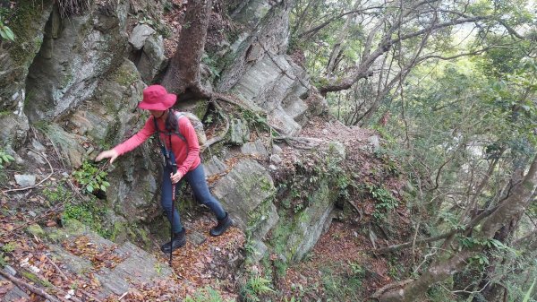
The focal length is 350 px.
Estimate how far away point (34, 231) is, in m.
3.420
